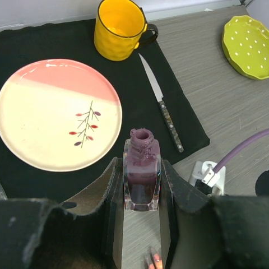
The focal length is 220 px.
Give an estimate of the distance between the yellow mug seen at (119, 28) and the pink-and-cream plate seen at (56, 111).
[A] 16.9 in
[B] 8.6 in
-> B
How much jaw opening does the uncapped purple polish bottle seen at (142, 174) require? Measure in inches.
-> 0.8 in.
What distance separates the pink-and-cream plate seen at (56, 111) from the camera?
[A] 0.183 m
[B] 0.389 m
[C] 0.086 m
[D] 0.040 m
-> B
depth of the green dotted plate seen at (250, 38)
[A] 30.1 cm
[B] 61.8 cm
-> B
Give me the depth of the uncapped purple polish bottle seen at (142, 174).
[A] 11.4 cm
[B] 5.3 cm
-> A
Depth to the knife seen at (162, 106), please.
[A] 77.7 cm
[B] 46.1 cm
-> B
